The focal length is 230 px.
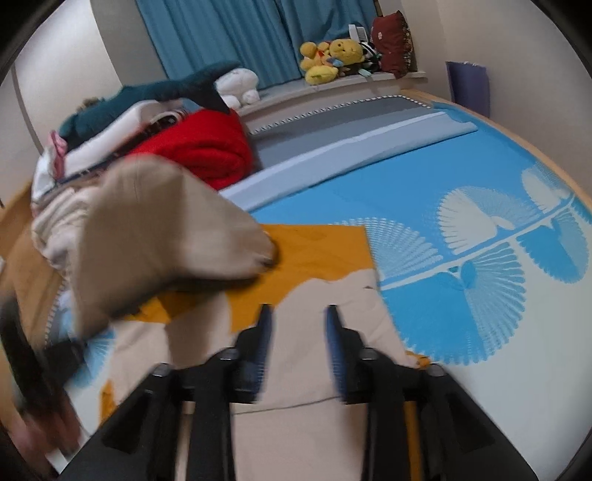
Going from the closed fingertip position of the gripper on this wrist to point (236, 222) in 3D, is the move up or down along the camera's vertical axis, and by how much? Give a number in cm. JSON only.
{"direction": "up", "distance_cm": 7.5}

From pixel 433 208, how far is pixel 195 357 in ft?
1.614

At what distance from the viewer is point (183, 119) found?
59.2cm

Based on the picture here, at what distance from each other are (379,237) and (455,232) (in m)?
0.143

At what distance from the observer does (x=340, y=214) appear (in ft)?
1.451

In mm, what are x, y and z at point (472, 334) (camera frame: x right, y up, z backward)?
(231, -110, -219)

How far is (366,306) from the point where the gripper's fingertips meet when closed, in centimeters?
15.6

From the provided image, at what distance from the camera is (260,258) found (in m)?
0.342

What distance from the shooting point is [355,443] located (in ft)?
0.592

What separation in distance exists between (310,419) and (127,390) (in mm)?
351

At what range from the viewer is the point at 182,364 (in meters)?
0.299

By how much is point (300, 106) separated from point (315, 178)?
2.097 feet

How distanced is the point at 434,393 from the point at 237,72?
4.056 ft

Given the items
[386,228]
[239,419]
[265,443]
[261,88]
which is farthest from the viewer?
[261,88]

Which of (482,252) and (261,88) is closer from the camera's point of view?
(482,252)

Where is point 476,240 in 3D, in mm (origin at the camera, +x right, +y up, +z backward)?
(306, 18, -303)

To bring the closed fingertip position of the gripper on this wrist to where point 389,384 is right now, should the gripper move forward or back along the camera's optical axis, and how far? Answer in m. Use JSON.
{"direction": "back", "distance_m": 0.068}

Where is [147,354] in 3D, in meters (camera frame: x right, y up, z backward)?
(-0.281, -0.194, -0.330)

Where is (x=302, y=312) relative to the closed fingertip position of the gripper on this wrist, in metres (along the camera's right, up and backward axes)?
(0.007, -0.044, -0.165)

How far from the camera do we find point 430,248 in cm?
32.8

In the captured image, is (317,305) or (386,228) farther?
(386,228)

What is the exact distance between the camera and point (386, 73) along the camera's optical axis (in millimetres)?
818

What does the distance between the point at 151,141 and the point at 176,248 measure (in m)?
0.478

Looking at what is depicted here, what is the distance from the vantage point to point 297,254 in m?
0.385

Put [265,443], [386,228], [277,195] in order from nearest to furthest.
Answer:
[265,443] < [386,228] < [277,195]

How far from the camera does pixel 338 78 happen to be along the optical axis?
0.882 metres

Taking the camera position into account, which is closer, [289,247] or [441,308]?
[441,308]
